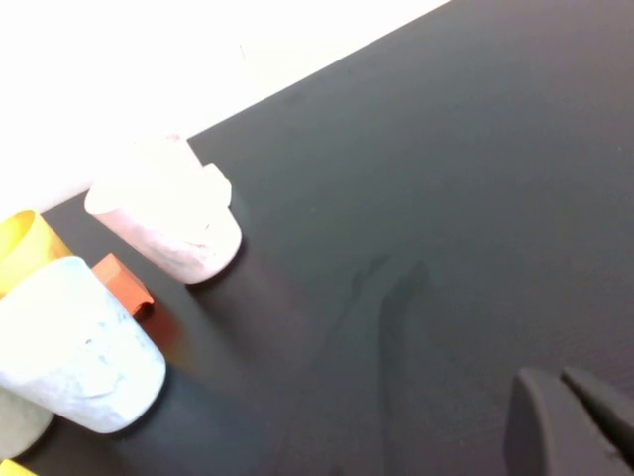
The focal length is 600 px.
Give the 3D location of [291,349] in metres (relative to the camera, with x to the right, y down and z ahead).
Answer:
(-0.008, 0.051, 0.290)

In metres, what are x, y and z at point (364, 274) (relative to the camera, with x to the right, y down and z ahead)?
(0.028, 0.015, 0.301)

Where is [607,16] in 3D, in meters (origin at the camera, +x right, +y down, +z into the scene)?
(0.172, -0.132, 0.348)

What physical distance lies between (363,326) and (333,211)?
0.092 metres

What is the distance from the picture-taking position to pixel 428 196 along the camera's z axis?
31.6 centimetres

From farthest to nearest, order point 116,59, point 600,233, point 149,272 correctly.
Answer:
point 116,59
point 149,272
point 600,233

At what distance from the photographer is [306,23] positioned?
20.66 inches

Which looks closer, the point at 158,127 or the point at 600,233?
the point at 600,233

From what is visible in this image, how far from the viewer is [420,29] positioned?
0.450 metres

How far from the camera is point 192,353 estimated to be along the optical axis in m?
0.326

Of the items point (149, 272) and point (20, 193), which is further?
point (20, 193)

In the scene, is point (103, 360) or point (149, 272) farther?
point (149, 272)

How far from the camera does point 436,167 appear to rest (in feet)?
1.084

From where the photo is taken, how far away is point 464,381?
234 millimetres

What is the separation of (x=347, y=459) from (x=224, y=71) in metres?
0.416

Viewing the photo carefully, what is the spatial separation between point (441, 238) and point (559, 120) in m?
0.089

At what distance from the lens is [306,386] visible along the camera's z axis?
27.0 cm

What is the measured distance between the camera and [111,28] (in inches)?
21.15

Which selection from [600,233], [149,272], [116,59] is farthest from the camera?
[116,59]

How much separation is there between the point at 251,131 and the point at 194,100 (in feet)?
0.435

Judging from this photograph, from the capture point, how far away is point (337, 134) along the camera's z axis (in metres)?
0.406

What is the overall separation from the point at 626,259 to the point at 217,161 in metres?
0.312

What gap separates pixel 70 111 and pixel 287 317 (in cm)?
40.2
